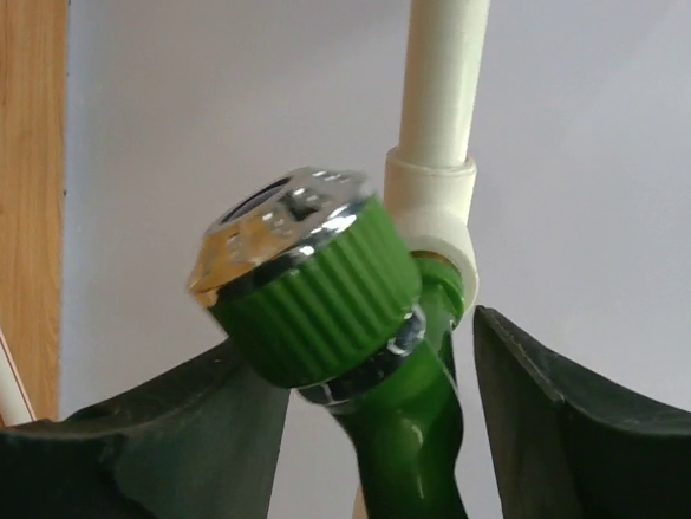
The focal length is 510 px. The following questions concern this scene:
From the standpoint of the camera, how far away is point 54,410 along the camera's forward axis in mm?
641

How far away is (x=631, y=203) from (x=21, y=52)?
2.360ft

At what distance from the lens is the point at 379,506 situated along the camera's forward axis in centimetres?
9.8

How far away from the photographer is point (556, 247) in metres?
0.64

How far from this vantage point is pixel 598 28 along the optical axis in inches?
24.22

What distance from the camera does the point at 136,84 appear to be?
637 mm

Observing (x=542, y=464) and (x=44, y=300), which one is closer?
(x=542, y=464)

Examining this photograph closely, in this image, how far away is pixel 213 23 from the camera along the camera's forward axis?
62.9cm

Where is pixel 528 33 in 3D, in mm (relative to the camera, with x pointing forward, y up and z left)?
(619, 286, -232)

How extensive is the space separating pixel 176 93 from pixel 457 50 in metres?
0.55

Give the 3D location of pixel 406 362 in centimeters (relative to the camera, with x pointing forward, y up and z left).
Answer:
(9.3, -1.9, -1.1)

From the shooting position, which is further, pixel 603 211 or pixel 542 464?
pixel 603 211

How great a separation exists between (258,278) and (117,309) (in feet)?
2.12

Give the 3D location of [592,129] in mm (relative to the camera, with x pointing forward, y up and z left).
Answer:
(625, 168, -319)

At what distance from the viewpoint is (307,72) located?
632 millimetres

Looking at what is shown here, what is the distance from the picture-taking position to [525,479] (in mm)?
94

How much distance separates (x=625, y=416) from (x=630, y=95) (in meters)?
0.69

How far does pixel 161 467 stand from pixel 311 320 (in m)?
0.03

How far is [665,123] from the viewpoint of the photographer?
621mm

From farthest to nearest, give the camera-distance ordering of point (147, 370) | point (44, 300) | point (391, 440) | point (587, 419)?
point (147, 370)
point (44, 300)
point (391, 440)
point (587, 419)

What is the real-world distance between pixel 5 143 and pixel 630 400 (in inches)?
23.61

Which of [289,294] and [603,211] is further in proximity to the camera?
[603,211]

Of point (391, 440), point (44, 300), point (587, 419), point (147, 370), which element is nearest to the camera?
point (587, 419)
